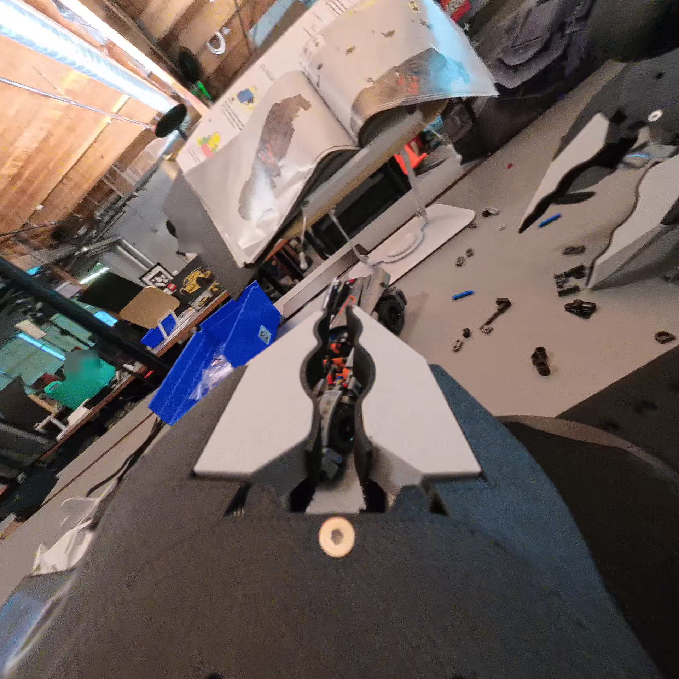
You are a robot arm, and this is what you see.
* **point-to-point distance the surface at (644, 550)–the surface at (397, 238):** 0.56m
* **point-to-point distance the surface at (649, 225)–the surface at (102, 284):** 2.28m
* **point-to-point distance the surface at (106, 427)–the surface at (202, 11):** 5.88m
* **the surface at (649, 225) camera distance:** 0.20m
* **range to the surface at (644, 550):** 0.09m
* **the surface at (177, 465) distance to camera:** 0.06m
